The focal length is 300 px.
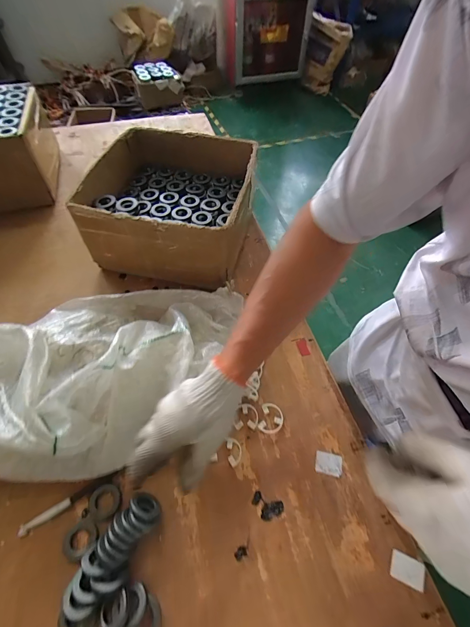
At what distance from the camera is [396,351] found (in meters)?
0.424

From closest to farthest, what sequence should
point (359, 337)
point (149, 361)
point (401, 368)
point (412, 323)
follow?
point (412, 323) < point (401, 368) < point (149, 361) < point (359, 337)

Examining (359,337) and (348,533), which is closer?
(348,533)

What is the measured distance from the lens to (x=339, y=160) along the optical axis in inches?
12.26

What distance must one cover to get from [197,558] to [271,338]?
0.314m

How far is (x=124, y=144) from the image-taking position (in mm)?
704

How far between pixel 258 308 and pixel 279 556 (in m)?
0.340

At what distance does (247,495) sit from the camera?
447 mm

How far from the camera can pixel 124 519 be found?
40.1 centimetres

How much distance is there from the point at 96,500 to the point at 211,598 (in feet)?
0.659

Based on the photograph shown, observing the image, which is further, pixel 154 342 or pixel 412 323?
pixel 154 342

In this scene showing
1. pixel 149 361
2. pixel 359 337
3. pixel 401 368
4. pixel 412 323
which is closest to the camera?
pixel 412 323

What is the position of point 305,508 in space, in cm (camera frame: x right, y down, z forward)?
(10.2, 28.3, 44.0)

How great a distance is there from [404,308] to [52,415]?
49.5 cm

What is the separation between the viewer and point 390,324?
43.4 cm

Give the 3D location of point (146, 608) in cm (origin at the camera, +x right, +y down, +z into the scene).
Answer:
(-10.8, 36.0, 36.8)

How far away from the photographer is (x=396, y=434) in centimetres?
44.1

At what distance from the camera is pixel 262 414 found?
0.508m

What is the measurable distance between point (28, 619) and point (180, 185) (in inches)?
30.80

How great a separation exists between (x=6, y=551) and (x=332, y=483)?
1.521 feet

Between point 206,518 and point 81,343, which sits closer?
point 206,518

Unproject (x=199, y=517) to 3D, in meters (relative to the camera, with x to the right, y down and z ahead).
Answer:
(-0.050, 0.289, 0.428)

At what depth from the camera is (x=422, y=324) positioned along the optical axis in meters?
0.353
